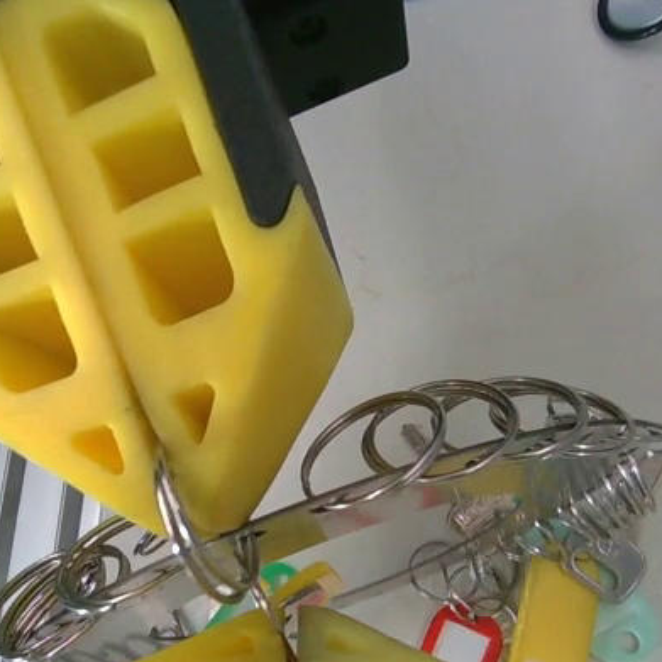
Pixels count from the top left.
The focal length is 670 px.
(1) If the items were numbered upward starting from the bottom of the picture, which of the red tag near x=463, y=642 or the stethoscope gets the larger number?
Solution: the stethoscope
(2) With the origin at the stethoscope and x increasing to the right in the image, is the red tag near x=463, y=642's x coordinate negative or positive?
Solution: negative
(3) Explaining to a person looking back at the camera: is the red tag near x=463, y=642 on their left or right relative to the stethoscope?
Solution: right
(4) Does the stethoscope fail to be nearer the lens than the yellow-tagged key near x=556, y=617?
Solution: yes
(5) Panning which way, right or left, would bring the yellow-tagged key near x=556, y=617 through the centre of the view before it exits?
Solution: right
